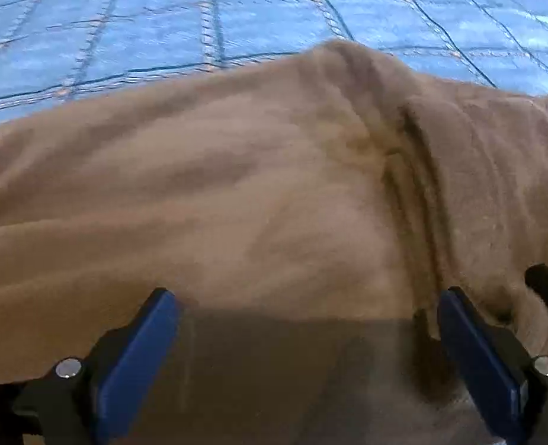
Question: Is point (376, 211) more distant from the camera than 40 cm? Reply YES or NO.
Answer: NO.

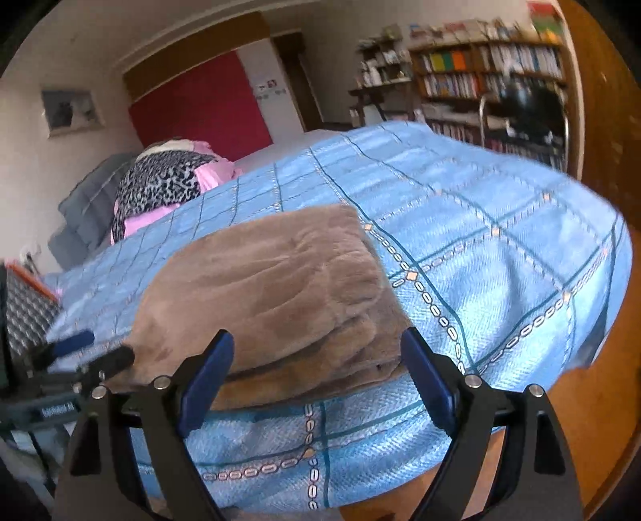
Question: Is point (244, 131) more distant from the camera than 600 cm? Reply YES or NO.
Answer: NO.

